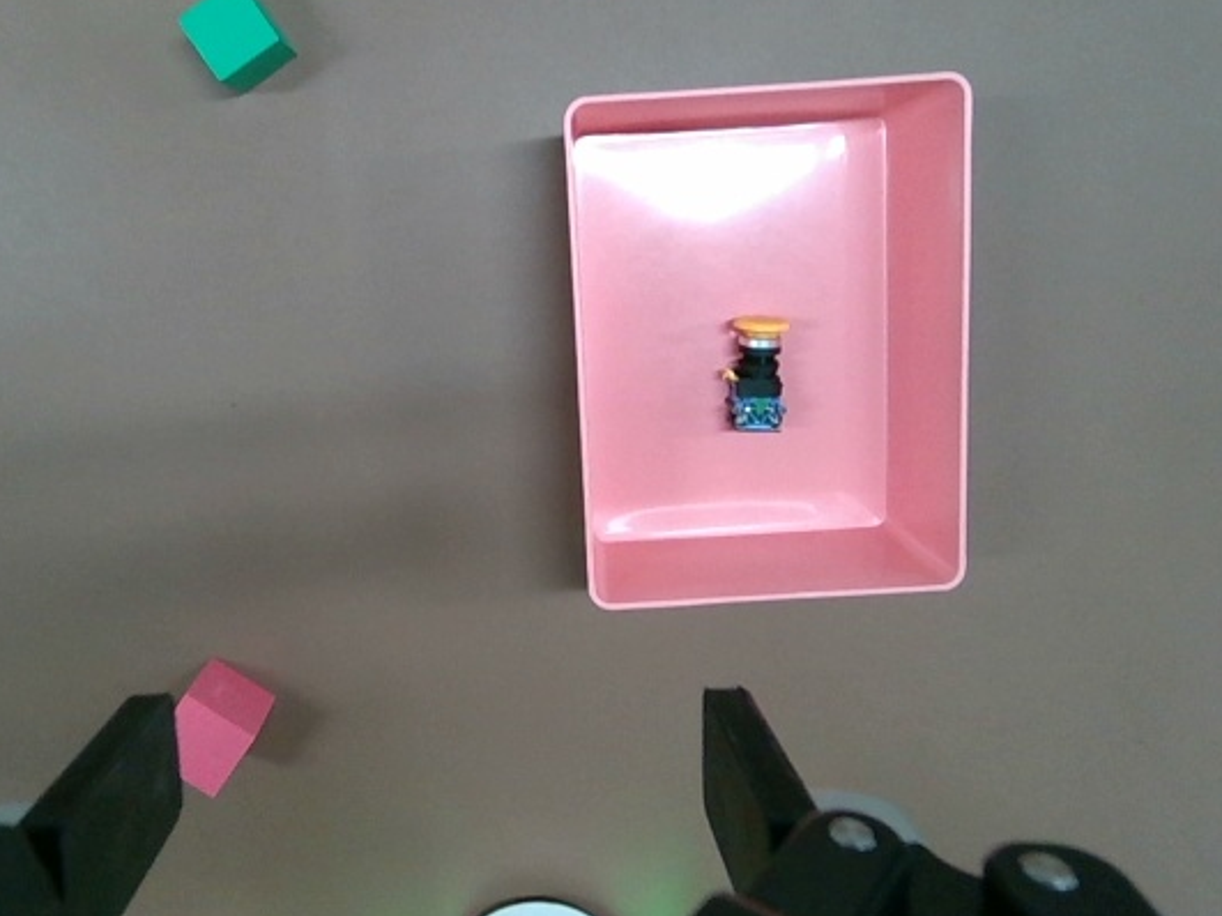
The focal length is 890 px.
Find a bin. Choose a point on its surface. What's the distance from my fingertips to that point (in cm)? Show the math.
Where the fingertips would meet: at (441, 703), depth ~ 16.4 cm
Bin: at (933, 332), depth ~ 58.6 cm
Ahead = object depth - fingertip depth = 58.6 - 16.4 = 42.2 cm
Right of the fingertips ~ 29.7 cm
Down from the fingertips ~ -9.0 cm
Total distance = sqrt(ahead**2 + right**2 + down**2) = sqrt(42.2**2 + 29.7**2 + (-9.0)**2) = 52.4 cm
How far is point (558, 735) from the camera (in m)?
0.700
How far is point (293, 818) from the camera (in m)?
0.718
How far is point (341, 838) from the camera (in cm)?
72.0
